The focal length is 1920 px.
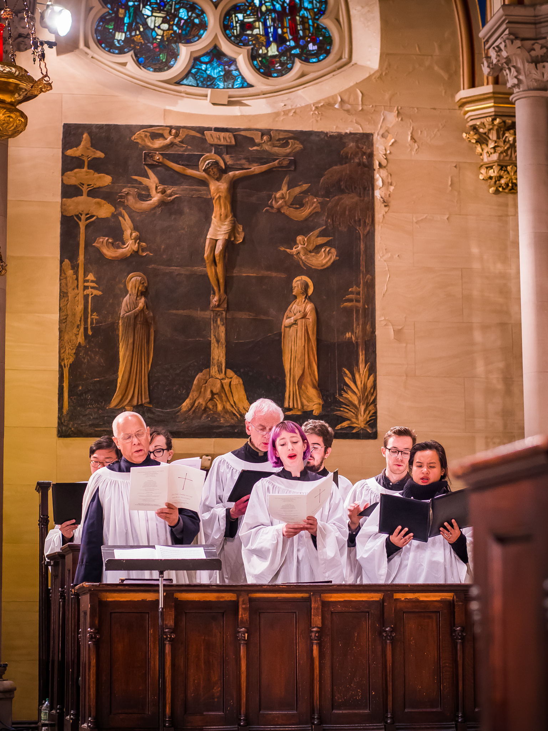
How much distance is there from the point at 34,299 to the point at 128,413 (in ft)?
28.6

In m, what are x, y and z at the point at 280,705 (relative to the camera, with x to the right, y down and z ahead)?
(0.04, 2.25, 12.71)

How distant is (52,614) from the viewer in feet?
54.6

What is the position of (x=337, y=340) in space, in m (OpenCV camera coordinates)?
(0.79, -0.31, 23.98)

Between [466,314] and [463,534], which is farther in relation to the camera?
[466,314]

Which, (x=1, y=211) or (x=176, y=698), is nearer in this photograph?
(x=176, y=698)

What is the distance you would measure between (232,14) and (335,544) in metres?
13.2

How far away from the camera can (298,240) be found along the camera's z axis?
24266 millimetres

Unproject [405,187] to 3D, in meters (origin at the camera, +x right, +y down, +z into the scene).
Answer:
(1.69, -2.29, 24.78)

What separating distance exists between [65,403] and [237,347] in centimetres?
232

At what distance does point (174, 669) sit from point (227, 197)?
1221 centimetres

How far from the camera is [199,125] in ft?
80.4

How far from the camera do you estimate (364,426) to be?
23.6 metres

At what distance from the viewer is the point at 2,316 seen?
21.2 meters

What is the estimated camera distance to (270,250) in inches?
953

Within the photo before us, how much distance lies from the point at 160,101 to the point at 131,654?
1313cm

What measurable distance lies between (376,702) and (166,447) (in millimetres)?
5758

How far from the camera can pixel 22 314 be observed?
907 inches

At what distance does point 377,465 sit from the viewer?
23.5 metres

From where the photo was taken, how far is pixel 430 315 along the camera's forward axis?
2437 cm
